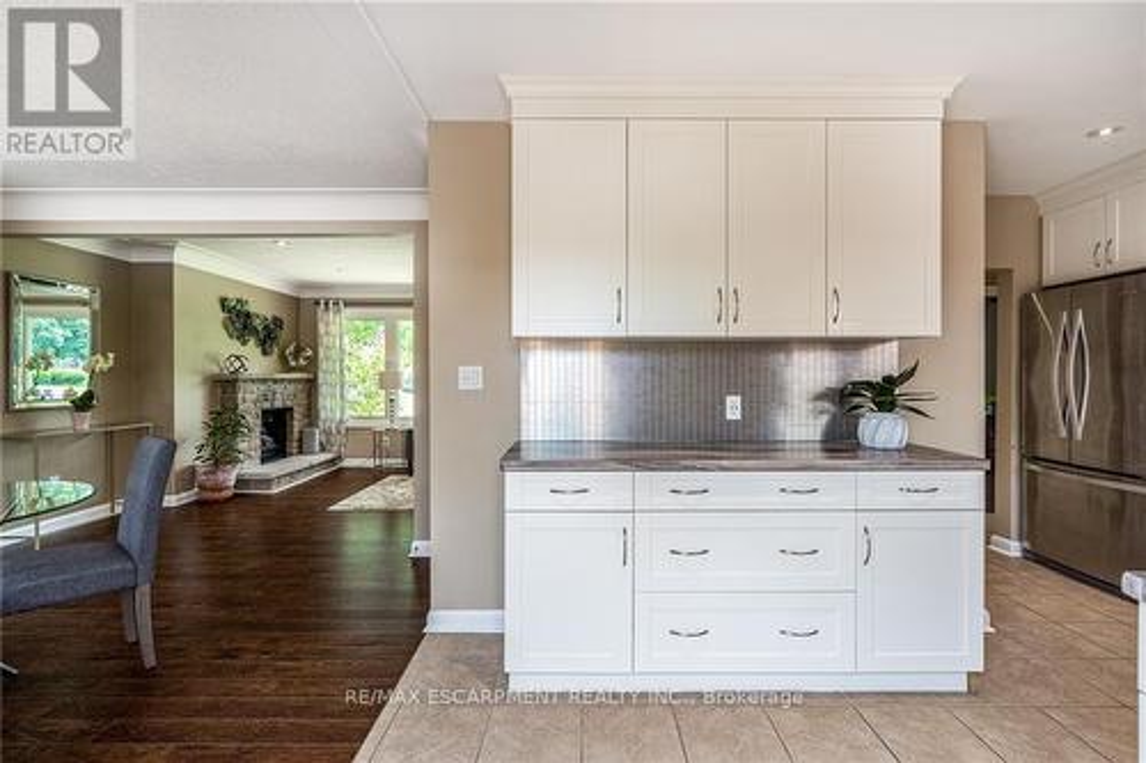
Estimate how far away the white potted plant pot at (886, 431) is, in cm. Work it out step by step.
Edge pixels: (856, 431), (909, 431)
Real span ≈ 23.3 cm
Apparent span = 909 - 856 = 53 px
Focal length ≈ 620 px
Depth = focal length · real span / apparent span = 620 · 23.3 / 53 = 272.6 cm
